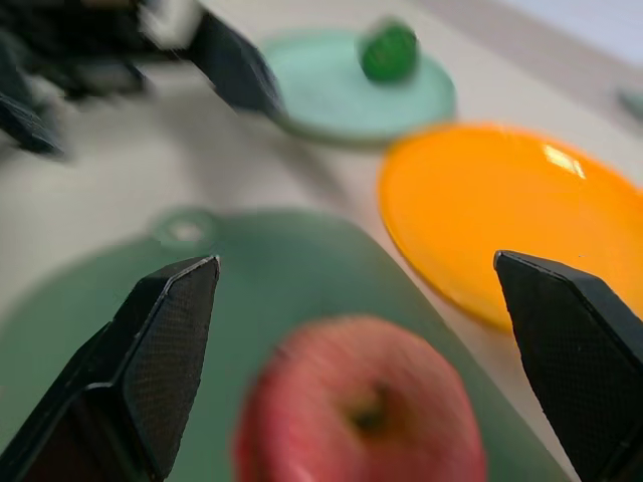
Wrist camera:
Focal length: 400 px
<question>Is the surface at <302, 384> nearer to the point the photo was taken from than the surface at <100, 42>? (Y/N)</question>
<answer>Y</answer>
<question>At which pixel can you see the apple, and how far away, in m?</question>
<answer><363, 423>, 0.110 metres</answer>
